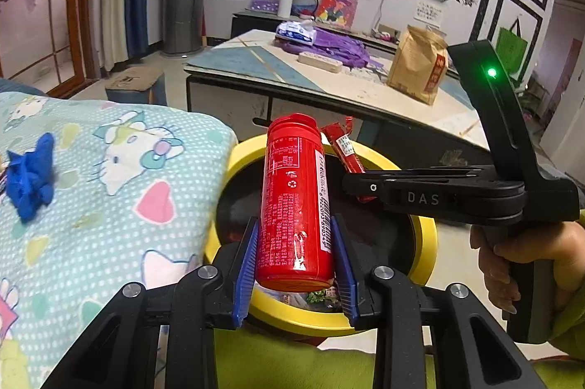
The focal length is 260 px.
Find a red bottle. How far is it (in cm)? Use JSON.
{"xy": [294, 203], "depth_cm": 11.1}
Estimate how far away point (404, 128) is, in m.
0.708
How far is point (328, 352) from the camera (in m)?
0.196
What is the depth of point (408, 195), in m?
0.136
